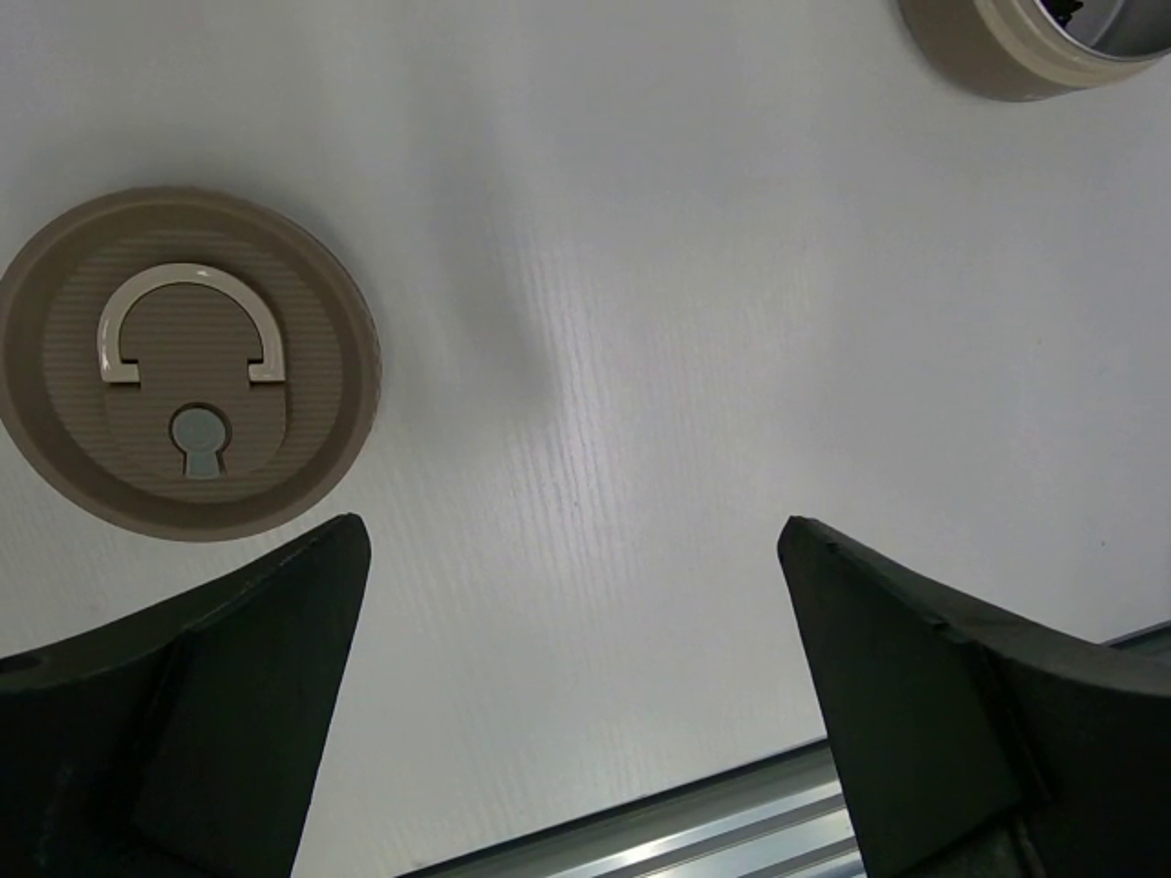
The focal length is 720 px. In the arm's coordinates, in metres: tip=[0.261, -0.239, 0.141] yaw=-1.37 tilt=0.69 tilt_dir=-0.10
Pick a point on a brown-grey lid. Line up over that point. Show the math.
Brown-grey lid: pixel (193, 364)
Going straight down, the gripper lands at: (499, 426)
Error right in the image ≈ -0.101 m
Error up in the image ≈ 0.027 m
Image right, in the arm's axes = (cos(yaw), sin(yaw)) = (cos(-1.37), sin(-1.37)) = (0.199, -0.980)
Image up, in the arm's axes = (-sin(yaw), cos(yaw)) = (0.980, 0.199)
Move = error right × image right + error up × image up = -0.101 × (0.199, -0.980) + 0.027 × (0.980, 0.199) = (0.006, 0.104) m
New position = tip + move = (0.261, -0.239) + (0.006, 0.104) = (0.267, -0.135) m
Distance to move = √(0.006² + 0.104²) = 0.104 m
Already lined up (within 0.02 m)? 0.104 ≥ 0.02, so no
